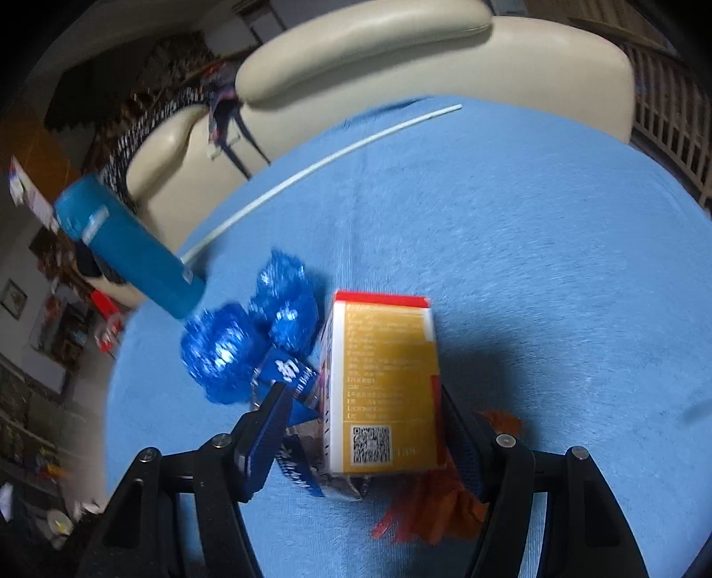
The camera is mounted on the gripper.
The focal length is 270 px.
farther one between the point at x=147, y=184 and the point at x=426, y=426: point at x=147, y=184
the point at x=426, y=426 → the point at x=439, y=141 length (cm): 34
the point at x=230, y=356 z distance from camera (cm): 15
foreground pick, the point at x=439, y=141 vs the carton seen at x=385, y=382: carton seen at x=385, y=382
